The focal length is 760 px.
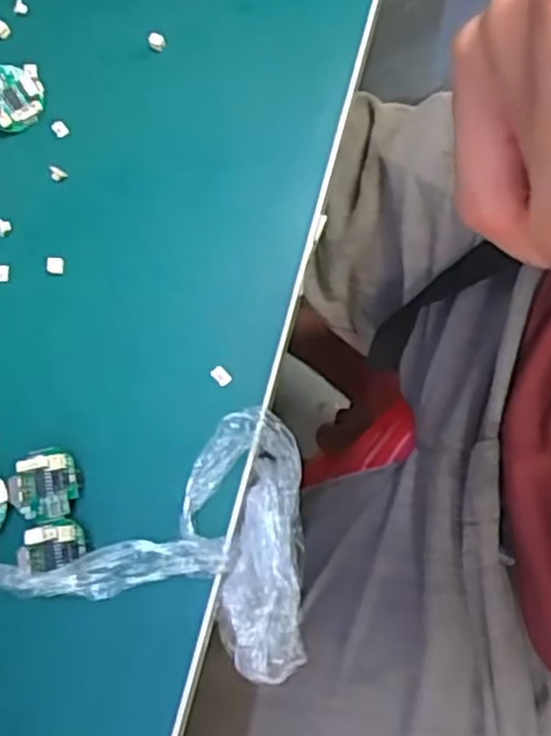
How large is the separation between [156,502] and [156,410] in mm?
33

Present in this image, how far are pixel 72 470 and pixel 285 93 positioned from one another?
0.16 metres

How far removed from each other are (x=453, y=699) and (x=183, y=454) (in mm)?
217

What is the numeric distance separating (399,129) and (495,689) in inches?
12.34

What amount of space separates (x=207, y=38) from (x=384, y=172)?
17.6 cm

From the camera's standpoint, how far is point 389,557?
1.376 ft

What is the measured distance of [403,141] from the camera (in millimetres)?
448

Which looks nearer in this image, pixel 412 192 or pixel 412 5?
pixel 412 192

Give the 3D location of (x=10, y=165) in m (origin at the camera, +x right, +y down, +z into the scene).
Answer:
(-0.102, -0.078, 0.290)

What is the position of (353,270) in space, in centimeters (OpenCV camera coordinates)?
(5.2, -6.5, 49.9)

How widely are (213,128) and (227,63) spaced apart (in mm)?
28

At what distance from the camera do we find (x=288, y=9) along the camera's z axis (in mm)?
300

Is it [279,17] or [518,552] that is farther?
[518,552]

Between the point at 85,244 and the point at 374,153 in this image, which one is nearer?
the point at 85,244

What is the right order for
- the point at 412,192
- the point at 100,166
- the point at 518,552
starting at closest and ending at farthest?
the point at 100,166 → the point at 518,552 → the point at 412,192

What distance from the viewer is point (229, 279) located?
0.933ft

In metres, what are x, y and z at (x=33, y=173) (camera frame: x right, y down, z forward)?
(-0.093, -0.075, 0.289)

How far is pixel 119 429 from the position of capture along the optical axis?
0.28m

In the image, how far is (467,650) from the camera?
388 millimetres

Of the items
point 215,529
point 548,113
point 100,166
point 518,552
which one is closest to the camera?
point 548,113

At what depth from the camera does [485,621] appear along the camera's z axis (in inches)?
14.82

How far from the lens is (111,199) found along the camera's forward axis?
28.9cm

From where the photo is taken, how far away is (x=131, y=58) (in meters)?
0.30
